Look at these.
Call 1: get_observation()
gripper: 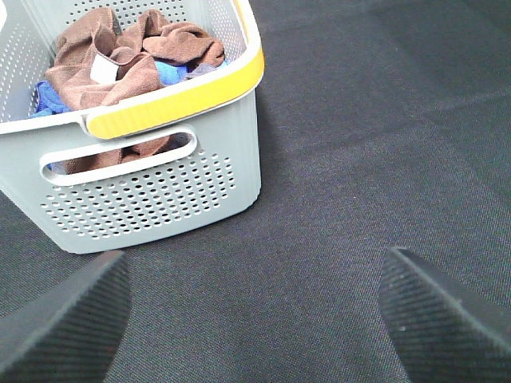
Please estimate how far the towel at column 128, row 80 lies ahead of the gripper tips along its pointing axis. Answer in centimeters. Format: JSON {"result_cm": 29.6}
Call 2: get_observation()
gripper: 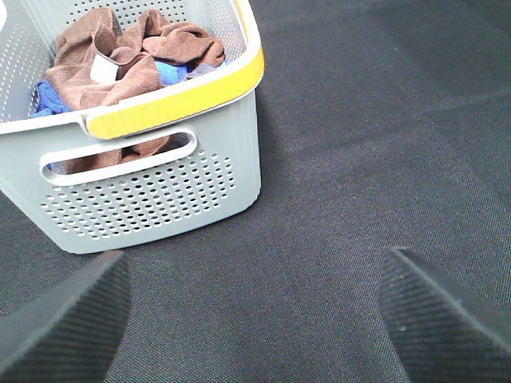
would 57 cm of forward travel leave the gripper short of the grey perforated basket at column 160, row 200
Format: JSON {"result": false}
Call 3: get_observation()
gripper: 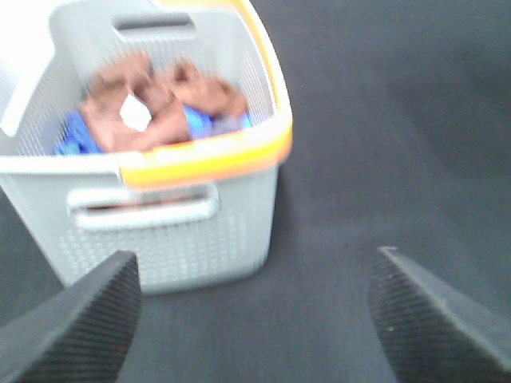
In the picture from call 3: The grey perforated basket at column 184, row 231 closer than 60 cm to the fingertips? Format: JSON {"result": true}
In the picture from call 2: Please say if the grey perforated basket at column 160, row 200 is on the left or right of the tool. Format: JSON {"result": "left"}
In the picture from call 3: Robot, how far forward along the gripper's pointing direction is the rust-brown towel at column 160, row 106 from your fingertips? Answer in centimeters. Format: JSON {"result_cm": 43.0}
